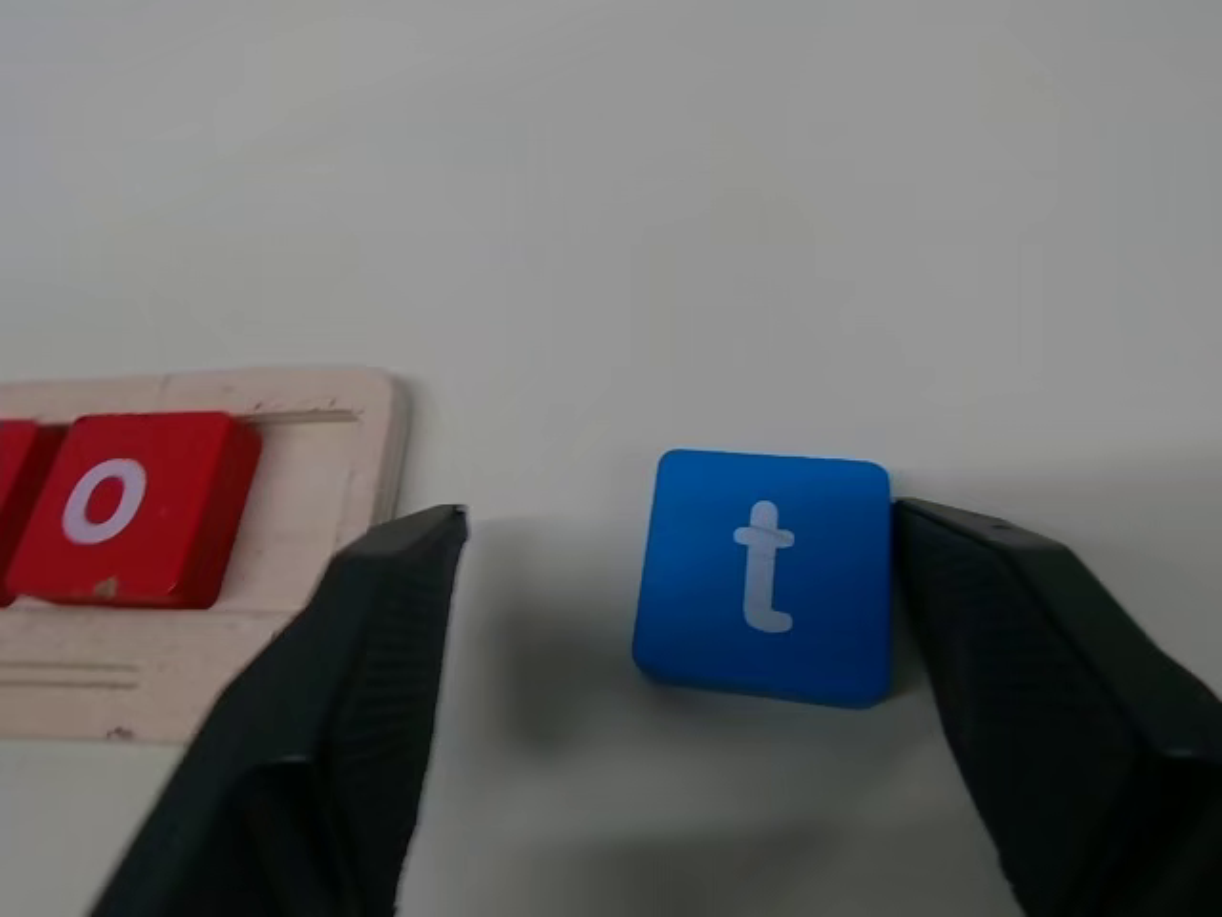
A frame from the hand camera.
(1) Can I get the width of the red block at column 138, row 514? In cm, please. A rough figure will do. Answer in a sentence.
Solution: From the image, the width of the red block at column 138, row 514 is estimated at 3 centimeters.
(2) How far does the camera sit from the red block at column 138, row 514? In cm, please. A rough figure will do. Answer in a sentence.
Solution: The range from the camera to the red block at column 138, row 514 is 11 centimeters.
